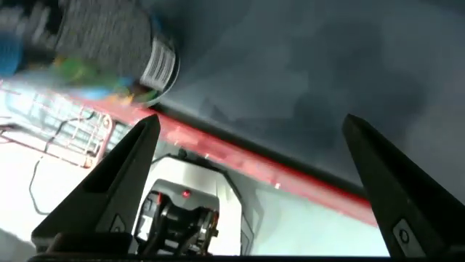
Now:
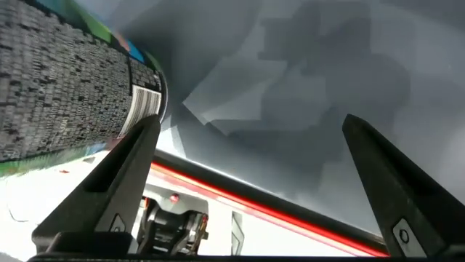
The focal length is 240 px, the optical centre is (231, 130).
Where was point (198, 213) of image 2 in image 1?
[209, 211]
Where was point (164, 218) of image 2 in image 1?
[176, 214]
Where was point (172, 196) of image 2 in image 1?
[184, 192]
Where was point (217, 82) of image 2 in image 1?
[220, 53]
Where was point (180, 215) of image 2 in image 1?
[191, 211]
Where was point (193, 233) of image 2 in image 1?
[204, 231]
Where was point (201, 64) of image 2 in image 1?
[207, 38]
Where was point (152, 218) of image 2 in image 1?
[165, 213]
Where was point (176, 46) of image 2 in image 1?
[188, 24]
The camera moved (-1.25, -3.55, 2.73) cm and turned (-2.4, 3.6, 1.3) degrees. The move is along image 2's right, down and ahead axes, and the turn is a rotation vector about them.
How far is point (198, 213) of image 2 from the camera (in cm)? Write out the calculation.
In image 1: (209, 211)
Lens distortion: small
Corrected for the turn = (209, 211) rotated by (2.4, -3.6, -1.3) degrees = (196, 201)
Disparity in y = 201 - 213 = -12 px
Pixels from centre = 201 - 130 = 71 px
Depth = (focal length * move down - pixels from centre * move ahead) / disparity = (240 * (-3.55) - 71 * 2.73) / (-12) = (-852 - 193.83) / (-12) = -1045.83 / (-12) = 87.2 cm
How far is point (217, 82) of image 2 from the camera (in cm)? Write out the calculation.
In image 1: (220, 53)
Lens distortion: small
Corrected for the turn = (220, 53) rotated by (2.4, -3.6, -1.3) degrees = (203, 42)
Disparity in y = 42 - 82 = -40 px
Pixels from centre = 42 - 130 = -88 px
Depth = (focal length * move down - pixels from centre * move ahead) / disparity = (240 * (-3.55) - (-88) * 2.73) / (-40) = (-852 - (-240.24)) / (-40) = -611.76 / (-40) = 15.3 cm
